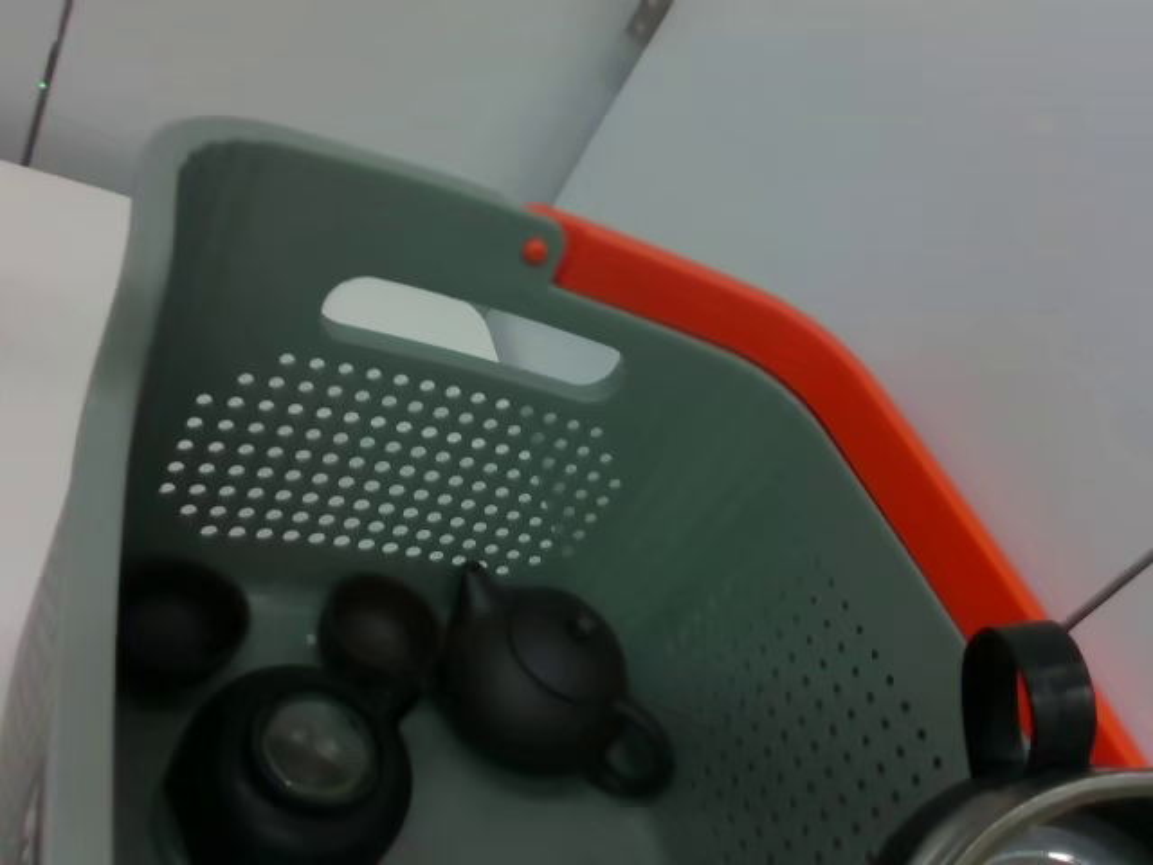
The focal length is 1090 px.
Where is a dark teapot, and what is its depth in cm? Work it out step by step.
Location: (534, 689)
Opposite edges: (541, 772), (585, 605)
Span in the image = sqrt((585 - 541)**2 + (772 - 605)**2) = 173 px
Actual span ~ 6.5 cm
Distance from the camera = focal length * actual span / span in the image = 1090 * 6.5 / 173 = 41.0 cm
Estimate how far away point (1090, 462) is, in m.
0.343
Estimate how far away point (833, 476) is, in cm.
39.3
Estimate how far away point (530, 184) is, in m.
0.638
